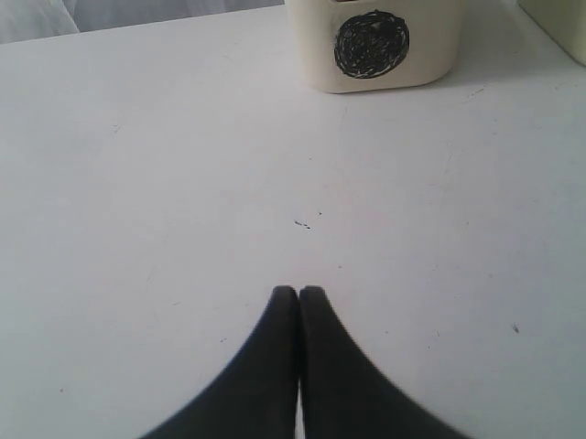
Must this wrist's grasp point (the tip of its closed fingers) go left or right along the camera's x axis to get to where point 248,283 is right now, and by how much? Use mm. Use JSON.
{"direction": "left", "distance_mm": 27}

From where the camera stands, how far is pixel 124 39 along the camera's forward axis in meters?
0.64

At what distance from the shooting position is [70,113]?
47.8 cm

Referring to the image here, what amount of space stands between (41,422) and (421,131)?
0.31 metres

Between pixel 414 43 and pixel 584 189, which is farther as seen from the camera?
pixel 414 43

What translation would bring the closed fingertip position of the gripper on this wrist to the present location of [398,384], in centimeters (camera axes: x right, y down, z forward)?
(4.7, 5.3, 8.7)

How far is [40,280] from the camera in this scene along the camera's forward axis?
29.4cm

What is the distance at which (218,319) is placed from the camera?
0.25 meters

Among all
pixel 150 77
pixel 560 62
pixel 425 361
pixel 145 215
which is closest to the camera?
pixel 425 361

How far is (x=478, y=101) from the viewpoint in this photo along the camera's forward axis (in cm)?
37.6

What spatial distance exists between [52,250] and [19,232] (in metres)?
0.04

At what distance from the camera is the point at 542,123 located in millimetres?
340

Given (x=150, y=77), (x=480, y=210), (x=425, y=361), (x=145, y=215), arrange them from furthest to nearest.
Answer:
1. (x=150, y=77)
2. (x=145, y=215)
3. (x=480, y=210)
4. (x=425, y=361)

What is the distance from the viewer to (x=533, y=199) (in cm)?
28.2

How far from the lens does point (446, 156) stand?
327mm

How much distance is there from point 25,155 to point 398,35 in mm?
348

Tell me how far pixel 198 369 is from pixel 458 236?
0.539ft

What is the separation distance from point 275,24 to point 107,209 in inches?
14.90

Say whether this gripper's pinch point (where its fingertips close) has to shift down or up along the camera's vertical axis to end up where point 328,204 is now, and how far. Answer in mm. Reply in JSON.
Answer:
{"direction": "up", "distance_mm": 28}

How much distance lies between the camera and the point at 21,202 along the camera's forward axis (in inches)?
14.33

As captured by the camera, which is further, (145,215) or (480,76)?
(480,76)

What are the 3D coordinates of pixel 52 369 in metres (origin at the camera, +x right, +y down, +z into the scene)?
(-0.127, 0.091, 0.243)

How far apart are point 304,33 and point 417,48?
9.0cm

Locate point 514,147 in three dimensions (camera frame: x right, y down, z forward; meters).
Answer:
(0.159, -0.037, 0.324)

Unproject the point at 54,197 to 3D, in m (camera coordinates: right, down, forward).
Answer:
(-0.189, -0.002, 0.364)

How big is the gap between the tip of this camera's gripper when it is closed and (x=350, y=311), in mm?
127

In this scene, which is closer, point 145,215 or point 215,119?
point 145,215
